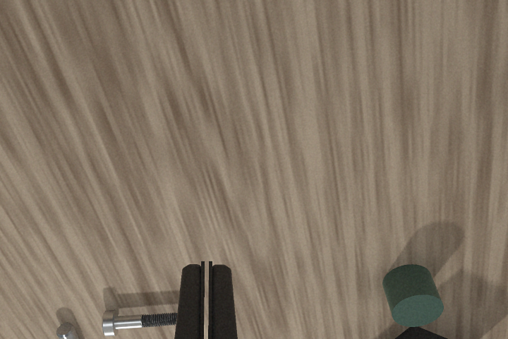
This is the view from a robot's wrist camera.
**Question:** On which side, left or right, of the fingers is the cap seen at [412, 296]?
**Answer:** right

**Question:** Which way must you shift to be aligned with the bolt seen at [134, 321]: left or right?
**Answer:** left

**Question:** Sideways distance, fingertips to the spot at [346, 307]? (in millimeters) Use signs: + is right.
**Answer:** +83

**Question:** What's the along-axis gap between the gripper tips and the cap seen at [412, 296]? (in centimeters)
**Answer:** 11.7

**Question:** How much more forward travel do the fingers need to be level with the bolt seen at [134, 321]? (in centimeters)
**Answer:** 12.9

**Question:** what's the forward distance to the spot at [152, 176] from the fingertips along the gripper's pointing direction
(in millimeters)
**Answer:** 139

